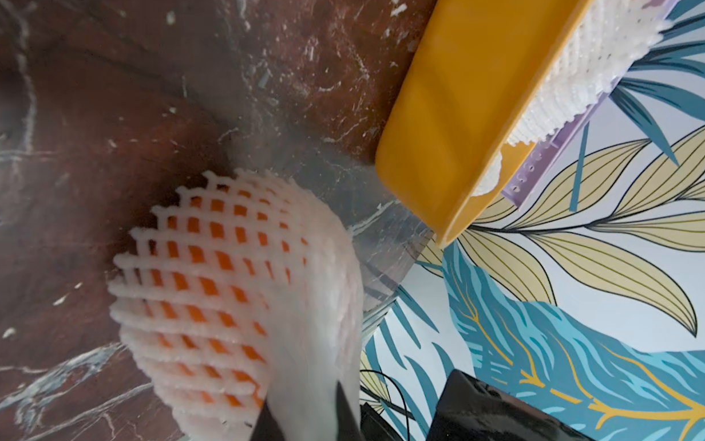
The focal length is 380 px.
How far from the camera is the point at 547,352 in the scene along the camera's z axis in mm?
673

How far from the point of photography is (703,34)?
0.570 meters

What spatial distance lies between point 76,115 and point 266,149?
0.260 ft

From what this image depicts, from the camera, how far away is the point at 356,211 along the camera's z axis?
300mm

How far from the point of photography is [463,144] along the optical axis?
19.9cm

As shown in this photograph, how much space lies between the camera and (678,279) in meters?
0.601

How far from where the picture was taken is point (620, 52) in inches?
7.19

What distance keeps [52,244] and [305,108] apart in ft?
0.343

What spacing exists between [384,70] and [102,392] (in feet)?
0.657

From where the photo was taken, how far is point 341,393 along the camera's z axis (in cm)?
9.2

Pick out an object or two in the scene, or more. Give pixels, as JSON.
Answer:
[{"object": "foam net", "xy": [225, 287]}]

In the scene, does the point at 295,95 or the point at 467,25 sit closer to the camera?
the point at 295,95

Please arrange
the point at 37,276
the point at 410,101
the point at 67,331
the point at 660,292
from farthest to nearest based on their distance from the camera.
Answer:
the point at 660,292, the point at 410,101, the point at 67,331, the point at 37,276

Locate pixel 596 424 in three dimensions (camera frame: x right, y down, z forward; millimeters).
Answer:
(352, 276, 654)

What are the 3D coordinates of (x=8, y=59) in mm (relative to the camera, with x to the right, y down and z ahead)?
(-72, -31, 69)

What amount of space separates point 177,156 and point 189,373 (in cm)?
6.4

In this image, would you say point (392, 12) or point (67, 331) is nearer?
point (67, 331)

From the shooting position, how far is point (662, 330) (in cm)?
61.3
